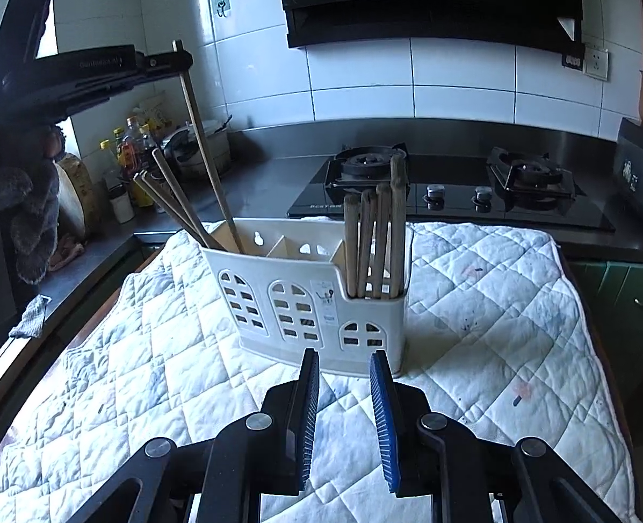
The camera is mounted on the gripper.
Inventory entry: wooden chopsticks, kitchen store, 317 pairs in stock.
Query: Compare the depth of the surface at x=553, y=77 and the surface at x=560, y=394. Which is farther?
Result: The surface at x=553, y=77
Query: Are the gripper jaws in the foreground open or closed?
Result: Open
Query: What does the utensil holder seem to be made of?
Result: White plastic
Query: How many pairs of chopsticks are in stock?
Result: There are 317 pairs of chopsticks in stock.
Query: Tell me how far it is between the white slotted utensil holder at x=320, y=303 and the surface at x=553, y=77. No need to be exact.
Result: 105 cm
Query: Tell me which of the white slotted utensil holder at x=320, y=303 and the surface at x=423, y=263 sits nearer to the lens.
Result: The white slotted utensil holder at x=320, y=303
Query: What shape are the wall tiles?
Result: The wall tiles are rectangular.
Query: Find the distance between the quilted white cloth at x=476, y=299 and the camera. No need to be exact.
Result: 39 cm
